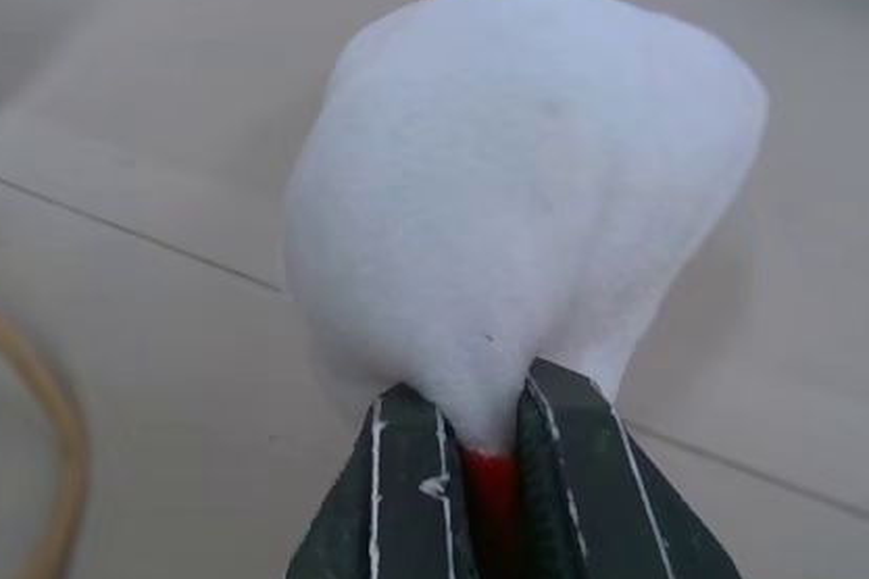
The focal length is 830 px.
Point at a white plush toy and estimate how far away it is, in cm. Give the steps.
Location: (530, 146)
Opposite edges: (310, 137), (670, 281)
Apparent size = sqrt((670 - 310)**2 + (281 - 137)**2) = 388 px
Physical size ~ 5.0 cm
Depth = focal length * physical size / apparent size = 830 * 5.0 / 388 = 10.7 cm
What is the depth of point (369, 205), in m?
0.095
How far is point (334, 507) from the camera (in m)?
0.068
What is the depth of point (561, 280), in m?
0.094
